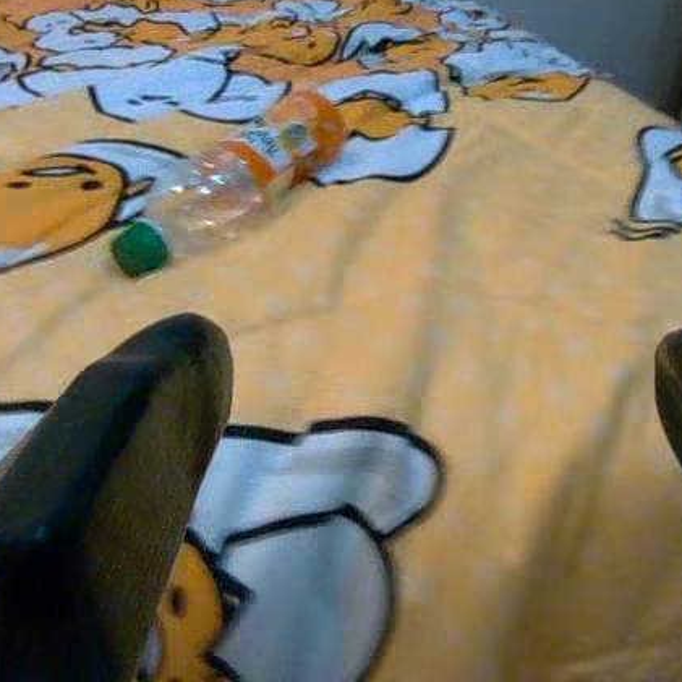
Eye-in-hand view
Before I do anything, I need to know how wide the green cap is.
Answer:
In reality, the green cap is 2.6 centimetres wide.
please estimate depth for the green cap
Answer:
The camera sees the green cap at a depth of 35.5 centimetres.
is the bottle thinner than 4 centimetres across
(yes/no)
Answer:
no
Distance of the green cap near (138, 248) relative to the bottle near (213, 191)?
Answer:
Measured point to point, the bottle near (213, 191) and the green cap near (138, 248) are 6.4 centimetres apart.
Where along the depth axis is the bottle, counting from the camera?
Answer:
The camera depth at the bottle is 39.9 centimetres.
